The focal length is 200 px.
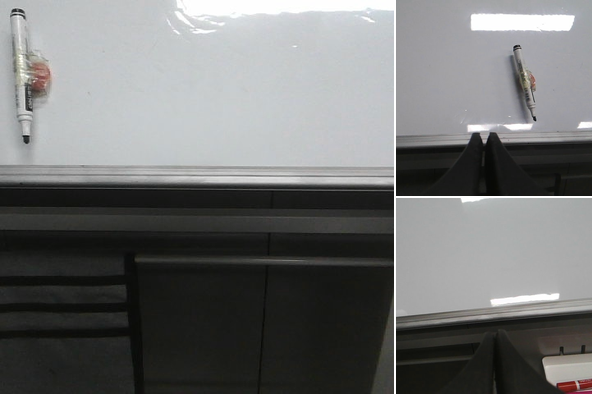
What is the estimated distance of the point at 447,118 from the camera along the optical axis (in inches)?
12.91

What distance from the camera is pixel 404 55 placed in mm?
340

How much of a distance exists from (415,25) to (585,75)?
12.94 inches

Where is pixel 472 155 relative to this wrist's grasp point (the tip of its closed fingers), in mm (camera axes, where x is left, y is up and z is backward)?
(3, 4, 31)

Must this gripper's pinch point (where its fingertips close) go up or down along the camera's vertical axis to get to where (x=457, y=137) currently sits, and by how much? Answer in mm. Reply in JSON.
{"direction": "down", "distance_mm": 34}

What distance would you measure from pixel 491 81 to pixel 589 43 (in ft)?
0.711

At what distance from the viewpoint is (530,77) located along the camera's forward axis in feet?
1.150

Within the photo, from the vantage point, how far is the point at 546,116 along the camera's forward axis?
36.0 centimetres

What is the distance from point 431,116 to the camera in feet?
1.063

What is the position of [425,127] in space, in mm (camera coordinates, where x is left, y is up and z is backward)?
(109, -46, -319)

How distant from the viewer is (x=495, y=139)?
0.340ft

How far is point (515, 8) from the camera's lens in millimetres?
404

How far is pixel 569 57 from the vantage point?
0.396 meters

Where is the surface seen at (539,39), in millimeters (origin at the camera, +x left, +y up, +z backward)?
(-88, 114, -395)

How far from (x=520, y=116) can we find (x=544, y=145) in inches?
2.47

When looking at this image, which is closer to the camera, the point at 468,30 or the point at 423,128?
the point at 423,128

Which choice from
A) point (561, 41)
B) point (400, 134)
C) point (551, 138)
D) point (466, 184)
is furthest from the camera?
point (561, 41)

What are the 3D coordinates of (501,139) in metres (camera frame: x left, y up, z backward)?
(-0.012, -0.067, -0.334)

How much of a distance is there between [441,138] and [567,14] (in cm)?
34.7

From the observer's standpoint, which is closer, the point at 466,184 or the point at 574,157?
the point at 466,184

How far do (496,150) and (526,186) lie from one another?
2.7 cm

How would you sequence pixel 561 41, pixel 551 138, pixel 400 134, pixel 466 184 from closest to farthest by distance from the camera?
pixel 466 184
pixel 400 134
pixel 551 138
pixel 561 41

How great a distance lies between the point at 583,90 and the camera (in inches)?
15.05

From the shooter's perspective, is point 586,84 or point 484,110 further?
point 586,84

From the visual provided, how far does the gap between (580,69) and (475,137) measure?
1.126ft

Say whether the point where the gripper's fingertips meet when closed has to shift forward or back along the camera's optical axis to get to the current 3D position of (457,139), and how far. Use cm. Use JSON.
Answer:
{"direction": "forward", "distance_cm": 20.2}

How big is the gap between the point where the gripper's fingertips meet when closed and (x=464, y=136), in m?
0.214
